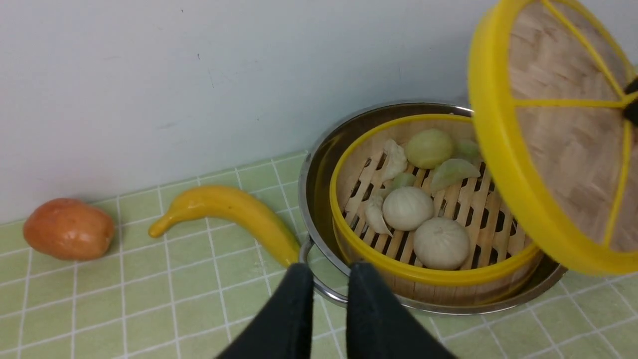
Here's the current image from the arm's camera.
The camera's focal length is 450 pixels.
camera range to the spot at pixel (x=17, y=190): 0.507 meters.
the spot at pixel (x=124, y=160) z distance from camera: 0.526 meters.
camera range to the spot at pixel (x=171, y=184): 0.571 meters.
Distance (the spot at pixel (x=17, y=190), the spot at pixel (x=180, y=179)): 0.175 meters.
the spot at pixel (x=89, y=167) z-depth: 0.517 meters.
